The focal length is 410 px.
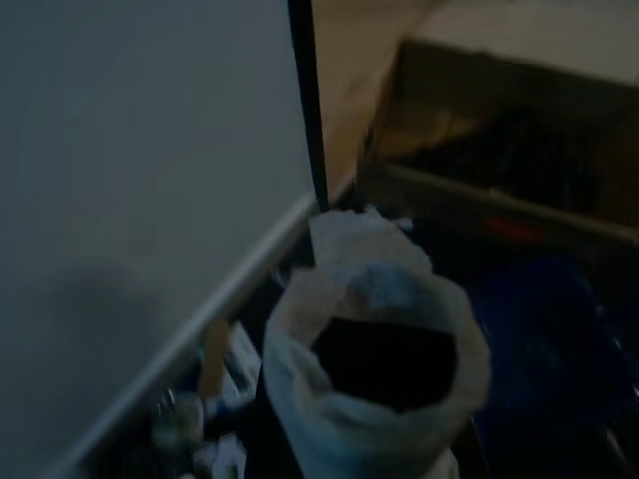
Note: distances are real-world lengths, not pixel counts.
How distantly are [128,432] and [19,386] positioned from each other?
211mm

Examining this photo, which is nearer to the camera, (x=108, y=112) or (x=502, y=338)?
(x=108, y=112)

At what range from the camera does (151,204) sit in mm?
359

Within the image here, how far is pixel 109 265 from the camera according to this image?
36.0 centimetres

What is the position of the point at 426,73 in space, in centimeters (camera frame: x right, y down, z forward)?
(18.7, -29.0, 72.3)

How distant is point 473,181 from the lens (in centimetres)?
64.1

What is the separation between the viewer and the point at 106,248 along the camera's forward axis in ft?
1.133

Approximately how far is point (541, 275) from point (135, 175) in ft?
1.730

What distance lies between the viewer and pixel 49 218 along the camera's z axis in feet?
0.928

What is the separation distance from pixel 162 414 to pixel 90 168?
0.376 metres

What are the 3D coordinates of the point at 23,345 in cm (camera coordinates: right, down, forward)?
(-24.2, 8.9, 33.0)

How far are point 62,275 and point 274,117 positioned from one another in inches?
9.86

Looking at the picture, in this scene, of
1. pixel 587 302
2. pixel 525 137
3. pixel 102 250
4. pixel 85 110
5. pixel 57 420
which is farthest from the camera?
pixel 525 137

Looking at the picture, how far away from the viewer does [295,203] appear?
61.6 centimetres

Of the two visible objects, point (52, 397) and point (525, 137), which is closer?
point (52, 397)

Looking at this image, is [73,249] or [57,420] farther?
[57,420]

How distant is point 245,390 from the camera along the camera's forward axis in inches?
22.67

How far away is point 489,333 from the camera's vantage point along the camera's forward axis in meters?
0.603

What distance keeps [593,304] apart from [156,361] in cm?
56.8

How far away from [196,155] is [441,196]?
370 millimetres

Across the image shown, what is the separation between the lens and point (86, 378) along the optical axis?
427 mm

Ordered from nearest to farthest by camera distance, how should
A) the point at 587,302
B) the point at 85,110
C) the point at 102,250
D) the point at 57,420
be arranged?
1. the point at 85,110
2. the point at 102,250
3. the point at 57,420
4. the point at 587,302

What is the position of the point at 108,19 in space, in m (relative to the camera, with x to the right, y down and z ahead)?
(-0.125, -0.127, 0.238)
